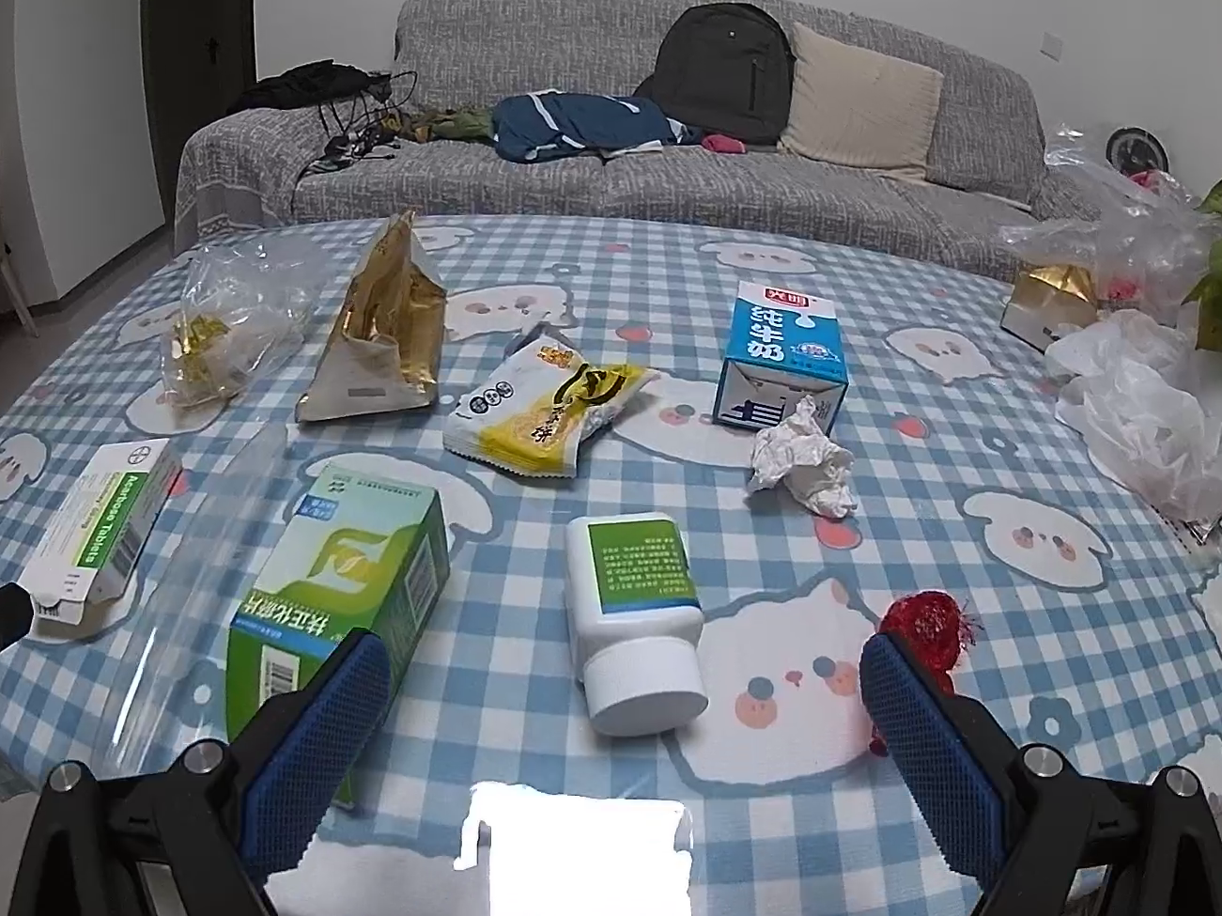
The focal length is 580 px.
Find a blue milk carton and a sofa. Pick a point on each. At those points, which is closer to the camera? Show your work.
Blue milk carton: at (781, 358), depth ≈ 28.6 cm
Sofa: at (617, 175), depth ≈ 96.7 cm
Comparison: 28.6 < 96.7
Closer to the camera: blue milk carton
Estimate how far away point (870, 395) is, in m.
0.348
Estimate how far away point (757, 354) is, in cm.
28.6
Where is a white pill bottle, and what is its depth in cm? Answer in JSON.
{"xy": [641, 616], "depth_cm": 17.0}
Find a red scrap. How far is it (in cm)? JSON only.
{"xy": [932, 626], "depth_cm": 19.0}
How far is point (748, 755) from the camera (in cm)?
17.8
